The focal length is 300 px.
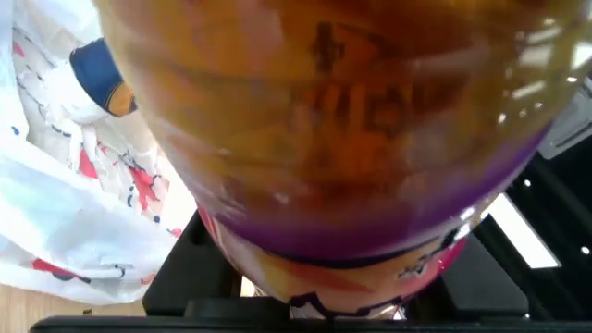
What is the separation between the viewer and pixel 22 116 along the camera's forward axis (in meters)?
0.181

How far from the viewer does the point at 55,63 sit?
23.9 centimetres

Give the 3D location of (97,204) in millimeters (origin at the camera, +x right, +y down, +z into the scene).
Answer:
(-104, 20, 159)

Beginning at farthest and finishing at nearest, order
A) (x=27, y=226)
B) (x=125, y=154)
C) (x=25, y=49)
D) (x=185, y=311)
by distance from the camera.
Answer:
1. (x=125, y=154)
2. (x=25, y=49)
3. (x=27, y=226)
4. (x=185, y=311)

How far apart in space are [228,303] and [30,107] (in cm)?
21.7

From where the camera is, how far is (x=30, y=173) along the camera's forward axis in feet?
0.434

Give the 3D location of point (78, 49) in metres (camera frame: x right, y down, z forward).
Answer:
(-0.158, -0.085, 0.220)

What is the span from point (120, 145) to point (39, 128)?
0.285ft

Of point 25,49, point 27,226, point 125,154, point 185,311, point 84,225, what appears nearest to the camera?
point 185,311

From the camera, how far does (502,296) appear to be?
65mm

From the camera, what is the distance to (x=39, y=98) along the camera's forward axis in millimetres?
210

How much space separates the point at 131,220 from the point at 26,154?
6.4 centimetres

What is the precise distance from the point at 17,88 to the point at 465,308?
0.256 m

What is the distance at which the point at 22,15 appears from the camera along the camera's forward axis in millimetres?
222

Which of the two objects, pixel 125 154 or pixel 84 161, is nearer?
pixel 84 161

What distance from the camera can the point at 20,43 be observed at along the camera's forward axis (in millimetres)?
215

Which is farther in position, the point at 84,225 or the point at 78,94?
the point at 78,94

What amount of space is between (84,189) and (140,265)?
59 millimetres

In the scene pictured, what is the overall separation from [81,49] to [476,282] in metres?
0.271

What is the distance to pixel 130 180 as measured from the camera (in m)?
0.276

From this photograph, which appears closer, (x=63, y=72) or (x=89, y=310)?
(x=89, y=310)

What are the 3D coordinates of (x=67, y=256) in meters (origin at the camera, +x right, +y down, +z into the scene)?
(-0.109, 0.044, 0.146)

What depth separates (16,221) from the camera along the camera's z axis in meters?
0.128
